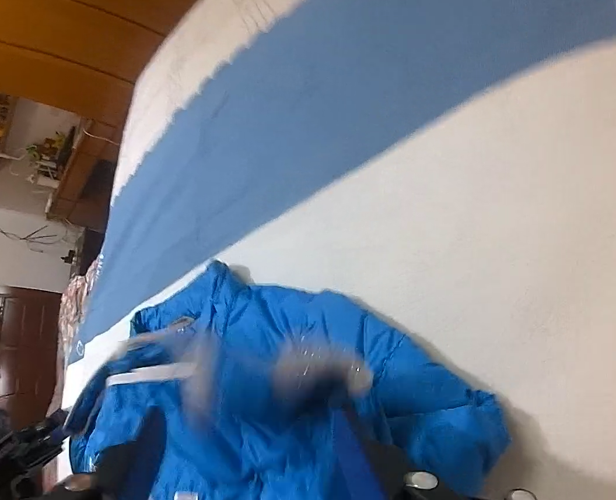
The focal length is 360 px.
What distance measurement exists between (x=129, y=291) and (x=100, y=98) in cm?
199.7

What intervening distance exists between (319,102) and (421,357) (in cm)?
22.9

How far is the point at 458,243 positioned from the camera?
0.594 feet

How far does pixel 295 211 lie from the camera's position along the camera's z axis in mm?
275

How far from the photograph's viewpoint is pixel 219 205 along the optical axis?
355 mm

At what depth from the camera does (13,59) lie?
4.377 ft

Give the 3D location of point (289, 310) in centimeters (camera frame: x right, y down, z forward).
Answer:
(-1.2, 3.9, 23.0)

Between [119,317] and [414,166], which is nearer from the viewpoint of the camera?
[414,166]

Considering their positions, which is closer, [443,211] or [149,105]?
[443,211]

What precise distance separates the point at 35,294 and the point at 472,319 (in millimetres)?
2928

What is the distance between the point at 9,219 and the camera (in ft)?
7.469

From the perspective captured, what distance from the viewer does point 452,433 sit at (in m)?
0.128

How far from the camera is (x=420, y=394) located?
0.496 ft

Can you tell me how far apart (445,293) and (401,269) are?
32mm

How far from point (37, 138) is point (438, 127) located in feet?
11.274

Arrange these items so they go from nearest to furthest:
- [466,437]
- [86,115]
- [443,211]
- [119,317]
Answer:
[466,437], [443,211], [119,317], [86,115]

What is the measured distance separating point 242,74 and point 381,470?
0.456 meters

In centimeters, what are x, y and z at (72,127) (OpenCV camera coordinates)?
(-193.7, -117.4, 249.7)

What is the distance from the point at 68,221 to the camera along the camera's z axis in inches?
104.21

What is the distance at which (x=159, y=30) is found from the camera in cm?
160.4

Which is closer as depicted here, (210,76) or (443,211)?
(443,211)

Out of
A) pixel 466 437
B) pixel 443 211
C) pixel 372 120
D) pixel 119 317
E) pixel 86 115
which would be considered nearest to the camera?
pixel 466 437

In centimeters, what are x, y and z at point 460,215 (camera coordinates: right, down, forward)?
(8.4, -2.2, 18.5)
